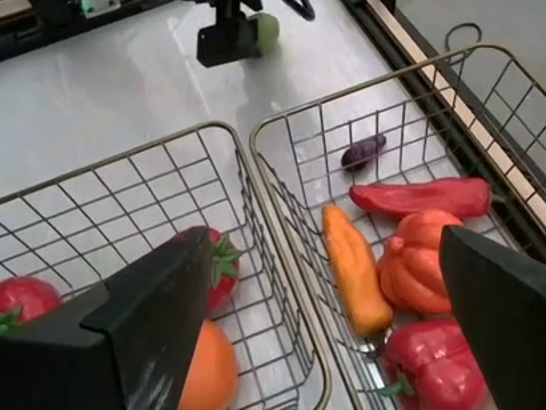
Roughly how long would you say the carrot near (368,309) is? (Unit: millimetres)
=> About 116 millimetres.
Estimate the distance from the camera to the red pepper near (457,196). (Unit: millimetres)
=> About 382 millimetres.
Tell me how wide the carrot near (368,309) is. (Unit: millimetres)
=> About 36 millimetres.
